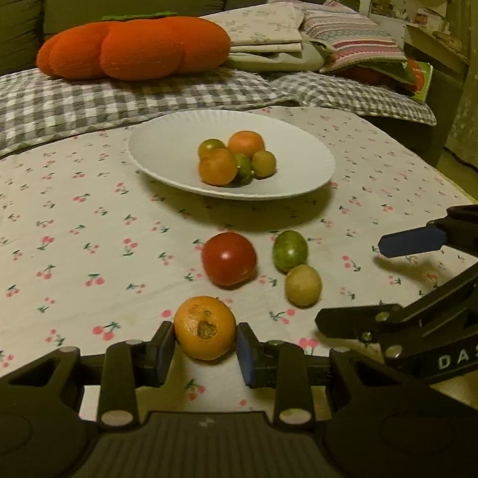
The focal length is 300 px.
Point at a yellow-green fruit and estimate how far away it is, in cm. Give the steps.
Pixel: (302, 284)
Edge pixels: (303, 264), (303, 308)
Span in pixels = 308 − 264 = 44 px
Real span ≈ 2.9 cm
Distance from the camera = focal length × real span / span in pixels = 300 × 2.9 / 44 = 19.8 cm
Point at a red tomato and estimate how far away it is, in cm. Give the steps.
Pixel: (229, 258)
Edge pixels: (220, 233), (238, 286)
Span in pixels = √((238 − 220)² + (286 − 233)²) = 56 px
Real span ≈ 3.7 cm
Distance from the camera = focal length × real span / span in pixels = 300 × 3.7 / 56 = 19.8 cm
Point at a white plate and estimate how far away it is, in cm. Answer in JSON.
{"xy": [169, 135], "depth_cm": 32.5}
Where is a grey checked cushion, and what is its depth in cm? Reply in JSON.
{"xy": [47, 107], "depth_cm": 35.7}
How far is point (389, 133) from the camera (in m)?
0.64
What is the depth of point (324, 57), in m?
0.59
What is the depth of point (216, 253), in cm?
19.6
